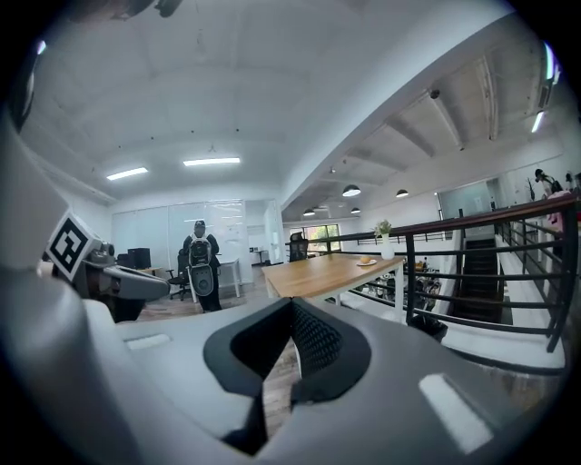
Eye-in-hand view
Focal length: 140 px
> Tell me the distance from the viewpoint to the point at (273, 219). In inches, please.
170.6 inches
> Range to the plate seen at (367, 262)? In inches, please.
37.1 inches
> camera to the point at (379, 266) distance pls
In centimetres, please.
82.7 centimetres
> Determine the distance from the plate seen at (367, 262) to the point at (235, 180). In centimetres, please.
412.3 centimetres
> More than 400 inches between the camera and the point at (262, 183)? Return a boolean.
false
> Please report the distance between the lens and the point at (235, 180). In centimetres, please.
386.3 centimetres
